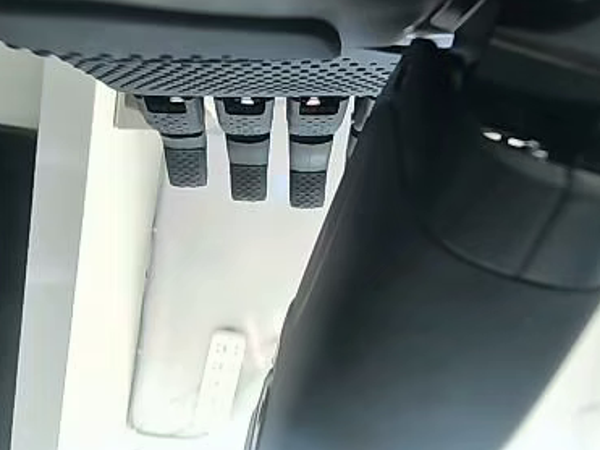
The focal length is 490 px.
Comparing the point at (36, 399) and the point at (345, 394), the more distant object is the point at (36, 399).
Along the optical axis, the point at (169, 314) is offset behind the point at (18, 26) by 71.9 cm.
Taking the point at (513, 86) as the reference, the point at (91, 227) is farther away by 35.3 cm.
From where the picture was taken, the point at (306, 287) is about 8.2 cm away.
